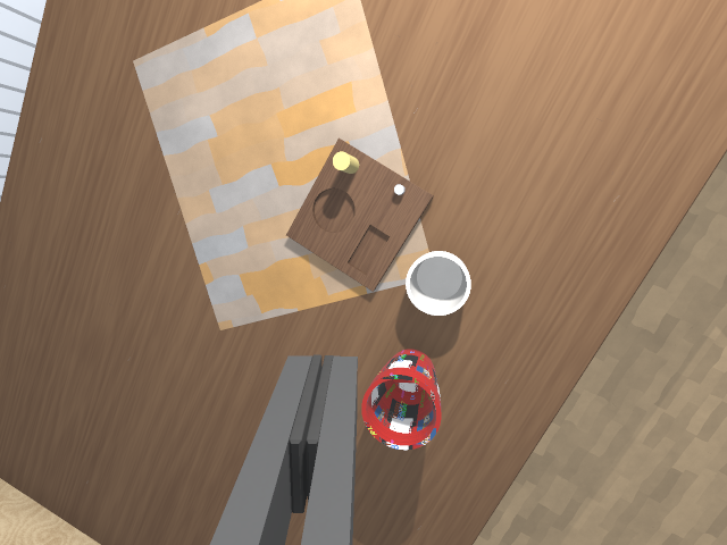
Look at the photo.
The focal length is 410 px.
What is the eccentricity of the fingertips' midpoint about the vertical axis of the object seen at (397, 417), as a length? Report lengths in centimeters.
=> 14
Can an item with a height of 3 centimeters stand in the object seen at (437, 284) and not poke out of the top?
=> yes
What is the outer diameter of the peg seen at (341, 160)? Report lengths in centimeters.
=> 2
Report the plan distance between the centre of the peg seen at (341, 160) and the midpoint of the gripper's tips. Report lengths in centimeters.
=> 12
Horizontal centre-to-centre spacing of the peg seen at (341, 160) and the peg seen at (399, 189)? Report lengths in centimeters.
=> 6
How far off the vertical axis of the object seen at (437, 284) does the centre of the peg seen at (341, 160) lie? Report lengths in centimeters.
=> 15
